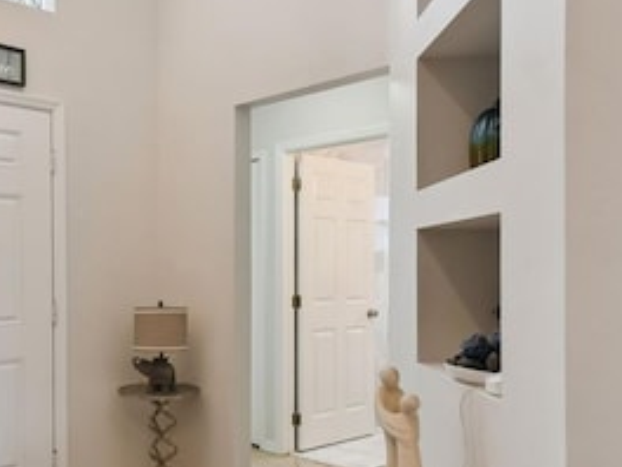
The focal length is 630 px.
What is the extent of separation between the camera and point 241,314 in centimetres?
334

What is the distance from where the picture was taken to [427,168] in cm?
237

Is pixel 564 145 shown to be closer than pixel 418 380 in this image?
Yes

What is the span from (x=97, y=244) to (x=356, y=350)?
247cm

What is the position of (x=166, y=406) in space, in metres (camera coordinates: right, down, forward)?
(-0.85, 1.00, 3.51)

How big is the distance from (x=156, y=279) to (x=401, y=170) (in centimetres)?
176

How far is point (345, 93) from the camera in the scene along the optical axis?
173 inches

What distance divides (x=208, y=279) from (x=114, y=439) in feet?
3.47

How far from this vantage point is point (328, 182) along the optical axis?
193 inches

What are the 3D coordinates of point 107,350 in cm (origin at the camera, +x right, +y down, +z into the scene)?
(-116, 66, 338)

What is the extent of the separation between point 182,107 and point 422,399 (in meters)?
2.17

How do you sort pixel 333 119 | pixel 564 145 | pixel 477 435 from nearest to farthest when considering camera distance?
pixel 564 145, pixel 477 435, pixel 333 119

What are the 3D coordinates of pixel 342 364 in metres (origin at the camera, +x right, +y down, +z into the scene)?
(0.21, 1.03, 4.96)

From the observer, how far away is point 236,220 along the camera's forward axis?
333 centimetres

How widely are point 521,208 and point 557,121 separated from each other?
25 centimetres

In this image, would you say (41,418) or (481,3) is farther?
(41,418)

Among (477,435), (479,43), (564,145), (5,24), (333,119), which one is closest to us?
(564,145)

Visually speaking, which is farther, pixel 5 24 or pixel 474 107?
pixel 5 24

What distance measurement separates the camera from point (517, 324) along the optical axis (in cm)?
158

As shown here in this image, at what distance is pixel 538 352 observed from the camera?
4.81 feet

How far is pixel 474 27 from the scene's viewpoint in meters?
2.10

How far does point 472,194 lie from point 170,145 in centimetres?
221

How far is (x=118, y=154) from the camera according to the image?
3485 millimetres
